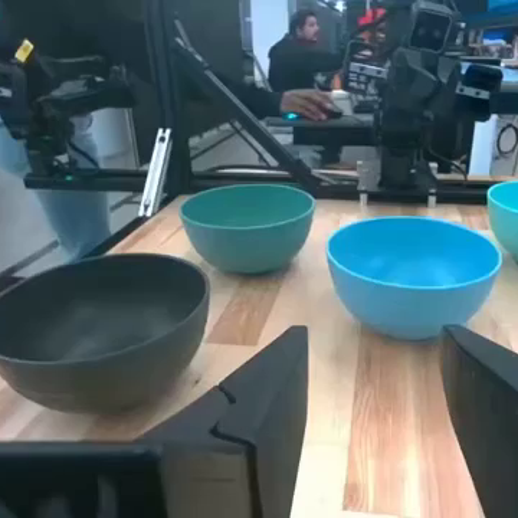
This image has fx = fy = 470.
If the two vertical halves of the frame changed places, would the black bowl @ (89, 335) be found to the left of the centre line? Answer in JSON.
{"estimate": "no"}

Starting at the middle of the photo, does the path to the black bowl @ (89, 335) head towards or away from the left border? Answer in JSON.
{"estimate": "towards"}

